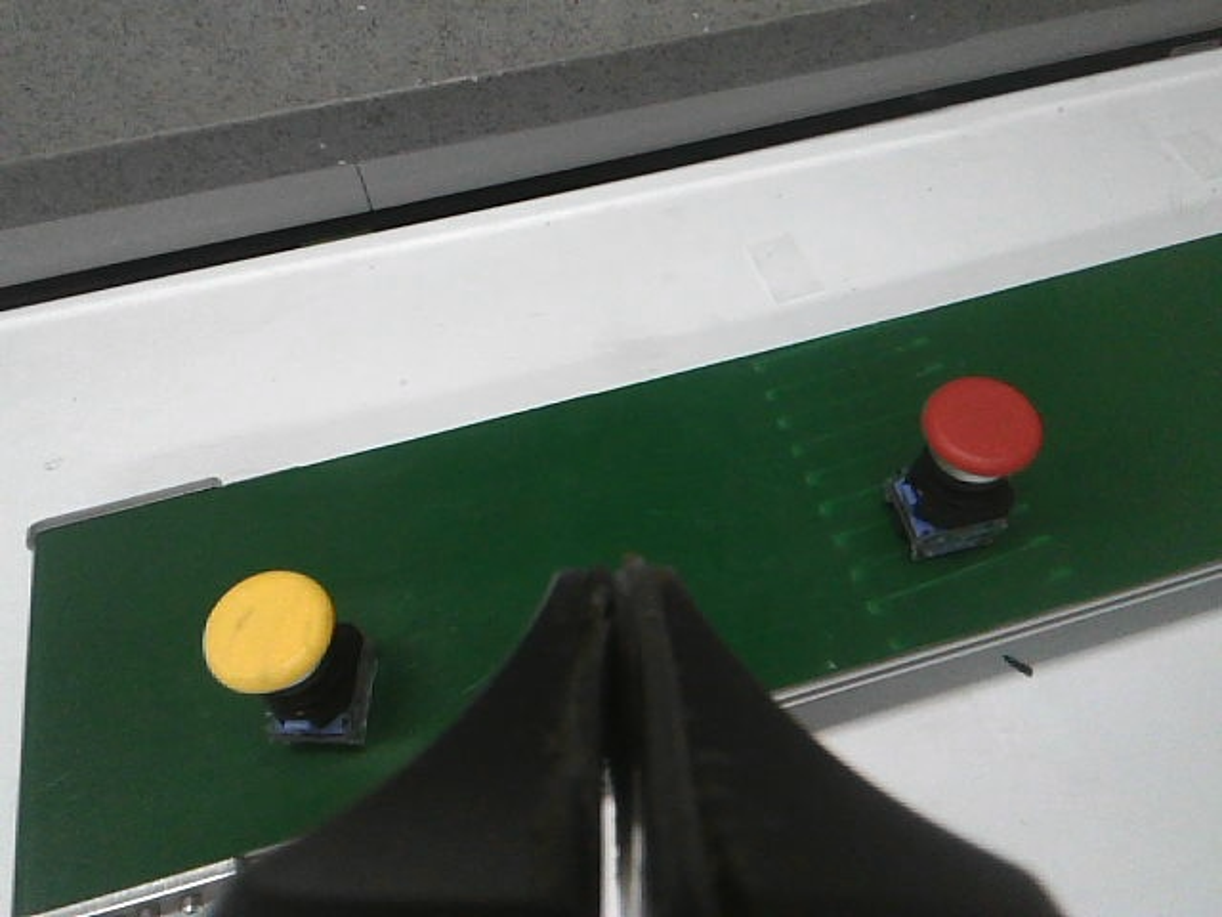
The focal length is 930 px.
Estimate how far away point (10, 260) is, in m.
0.53
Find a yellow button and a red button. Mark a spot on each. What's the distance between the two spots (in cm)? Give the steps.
Yellow button: at (279, 652), depth ≈ 28.7 cm
Red button: at (972, 461), depth ≈ 31.7 cm
Gap across the image ≈ 23.0 cm
Depth gap = 31.7 - 28.7 = 3.0 cm
Distance = √(gap across the image² + depth gap²) = √(23.0² + 3.0²) = 23.2 cm
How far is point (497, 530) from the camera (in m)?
0.38
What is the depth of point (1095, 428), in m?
0.39
